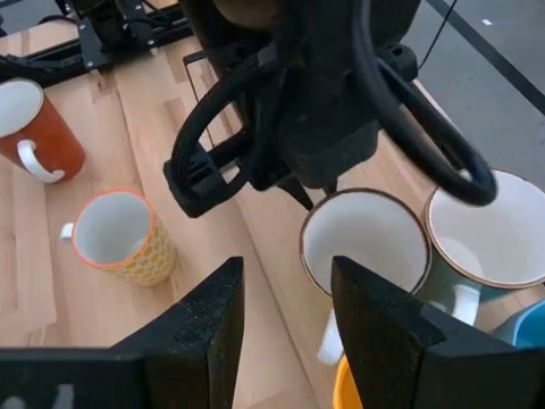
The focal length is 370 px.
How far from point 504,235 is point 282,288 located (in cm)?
20.2

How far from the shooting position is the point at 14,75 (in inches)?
23.06

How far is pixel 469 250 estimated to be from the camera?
0.264 metres

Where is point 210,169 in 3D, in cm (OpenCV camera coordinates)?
(-3.9, -2.2, 23.2)

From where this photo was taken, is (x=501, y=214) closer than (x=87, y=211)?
Yes

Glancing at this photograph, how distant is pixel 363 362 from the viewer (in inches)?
3.26

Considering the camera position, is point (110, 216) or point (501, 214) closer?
point (501, 214)

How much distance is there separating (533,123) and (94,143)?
5.482ft

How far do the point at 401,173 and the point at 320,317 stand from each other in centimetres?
19.1

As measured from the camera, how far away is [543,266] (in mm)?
253

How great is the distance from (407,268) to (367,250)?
3.0cm

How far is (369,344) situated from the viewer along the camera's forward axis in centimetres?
8.0

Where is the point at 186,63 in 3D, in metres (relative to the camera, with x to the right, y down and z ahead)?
(-0.144, -0.237, 0.612)

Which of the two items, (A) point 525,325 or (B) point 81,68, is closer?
(A) point 525,325

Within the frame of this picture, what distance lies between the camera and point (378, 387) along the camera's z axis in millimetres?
76

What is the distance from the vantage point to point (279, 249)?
40.0 centimetres

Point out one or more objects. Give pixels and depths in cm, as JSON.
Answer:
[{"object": "yellow dotted mug", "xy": [124, 238], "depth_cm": 41.6}, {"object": "red mug", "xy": [16, 125], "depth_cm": 44.6}, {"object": "teal mug", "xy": [497, 238], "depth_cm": 26.8}]

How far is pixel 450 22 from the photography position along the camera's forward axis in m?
1.862
